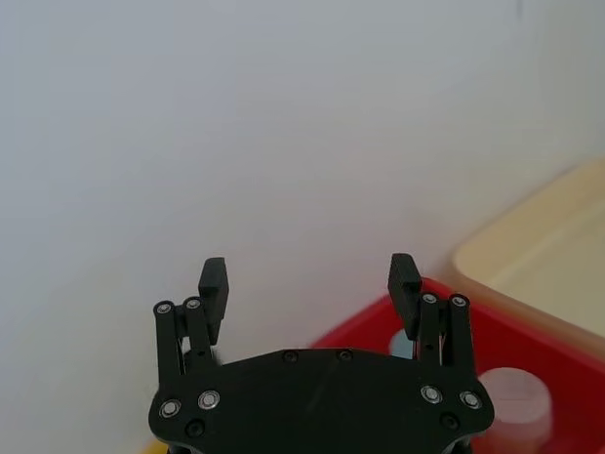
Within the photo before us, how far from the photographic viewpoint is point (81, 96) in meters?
0.269

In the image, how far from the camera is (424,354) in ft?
0.447

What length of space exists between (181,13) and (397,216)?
0.975 ft

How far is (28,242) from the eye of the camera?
0.876ft

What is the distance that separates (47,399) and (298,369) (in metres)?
0.292

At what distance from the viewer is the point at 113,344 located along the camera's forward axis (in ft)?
1.028

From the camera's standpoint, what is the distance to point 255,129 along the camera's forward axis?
34.2 cm

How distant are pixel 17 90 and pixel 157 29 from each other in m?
0.105

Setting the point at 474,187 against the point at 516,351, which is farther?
the point at 474,187

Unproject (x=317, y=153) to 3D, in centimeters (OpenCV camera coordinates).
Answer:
(1.5, -7.2, 38.0)

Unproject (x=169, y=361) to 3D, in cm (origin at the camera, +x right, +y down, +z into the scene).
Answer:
(-4.6, 4.7, 13.1)

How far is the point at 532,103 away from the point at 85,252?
1.848 ft

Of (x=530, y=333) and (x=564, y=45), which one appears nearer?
(x=530, y=333)

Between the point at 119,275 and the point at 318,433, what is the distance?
25.6cm

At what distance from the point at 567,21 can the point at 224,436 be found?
666mm

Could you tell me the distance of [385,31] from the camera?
15.18 inches

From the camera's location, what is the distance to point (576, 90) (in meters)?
0.563

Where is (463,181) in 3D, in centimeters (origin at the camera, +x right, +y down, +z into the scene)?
(20.3, -5.8, 48.8)

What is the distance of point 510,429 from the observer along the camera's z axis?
27.4cm

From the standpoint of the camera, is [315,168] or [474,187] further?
[474,187]

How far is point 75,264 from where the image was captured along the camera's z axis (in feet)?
0.936

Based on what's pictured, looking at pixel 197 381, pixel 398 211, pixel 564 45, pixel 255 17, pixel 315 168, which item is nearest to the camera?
pixel 197 381

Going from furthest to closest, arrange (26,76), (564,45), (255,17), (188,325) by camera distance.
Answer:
(564,45)
(255,17)
(26,76)
(188,325)
